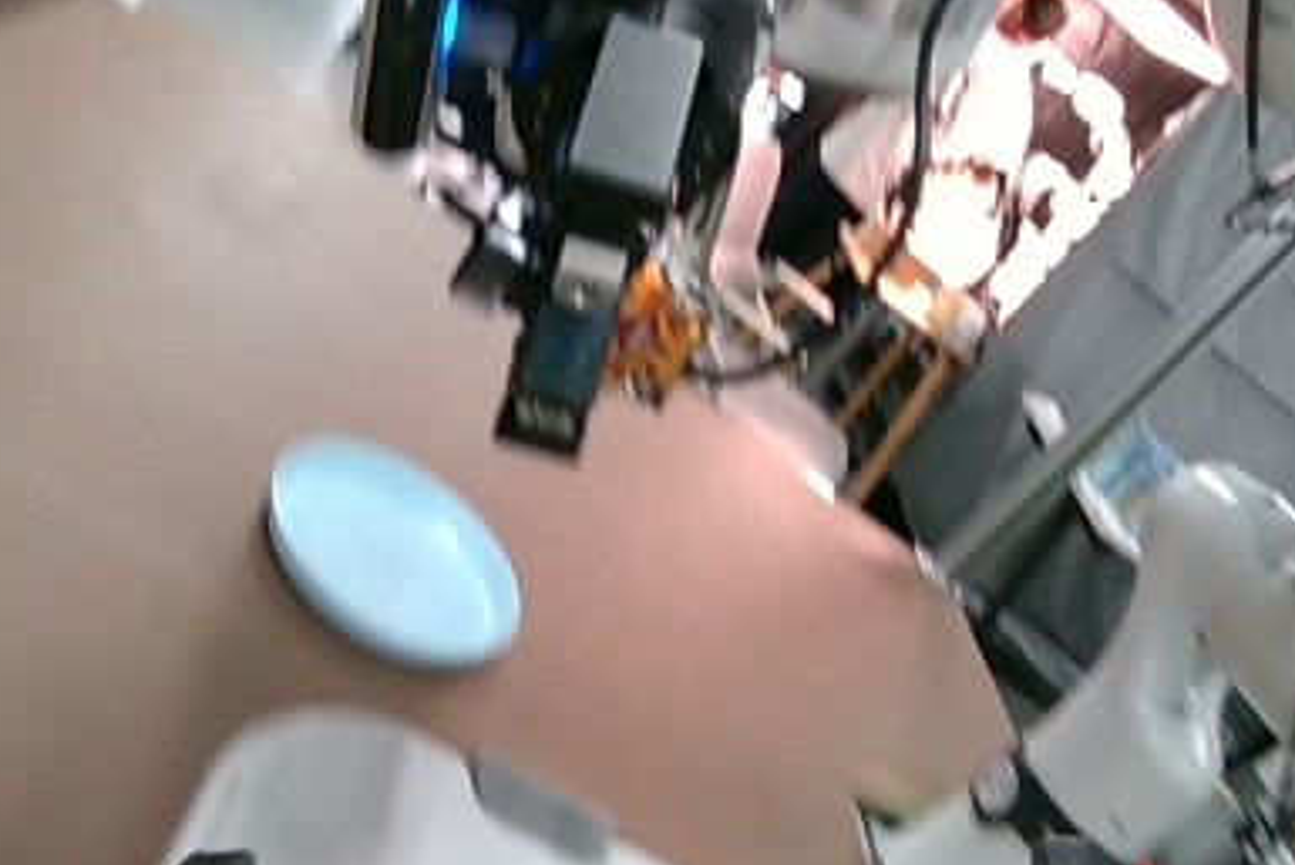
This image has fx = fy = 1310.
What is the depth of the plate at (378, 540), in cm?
85.9
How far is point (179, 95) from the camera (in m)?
1.231
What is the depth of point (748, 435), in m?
1.574
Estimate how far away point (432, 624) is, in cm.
82.0
